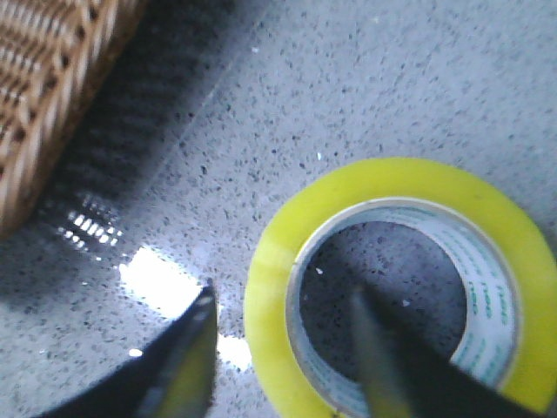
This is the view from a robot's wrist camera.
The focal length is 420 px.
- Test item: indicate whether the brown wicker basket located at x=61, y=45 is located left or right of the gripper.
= left
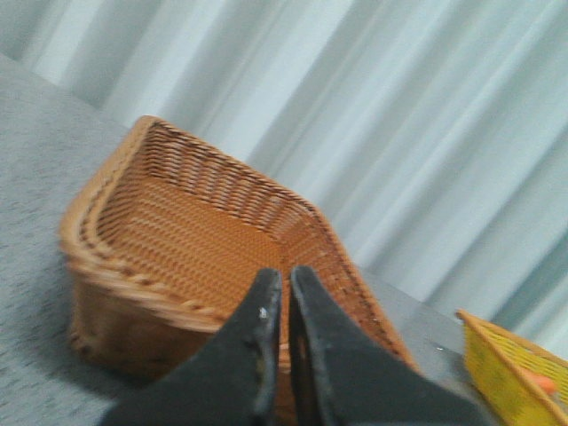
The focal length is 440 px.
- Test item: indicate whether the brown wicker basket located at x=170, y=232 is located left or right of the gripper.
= left
